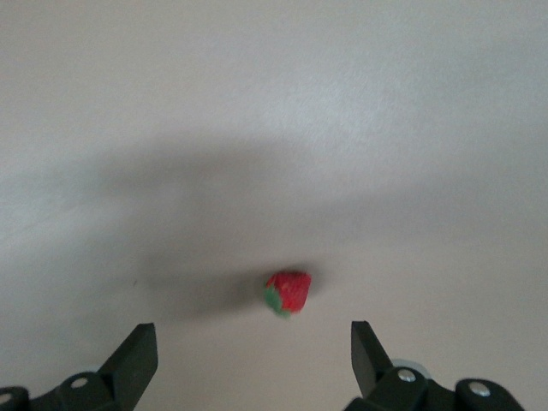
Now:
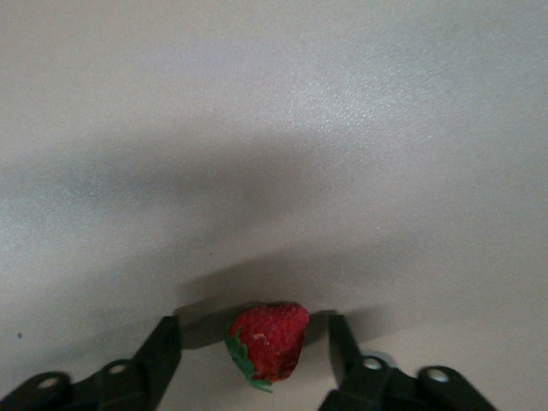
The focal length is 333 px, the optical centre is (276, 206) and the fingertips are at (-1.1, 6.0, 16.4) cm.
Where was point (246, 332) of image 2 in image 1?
[277, 284]
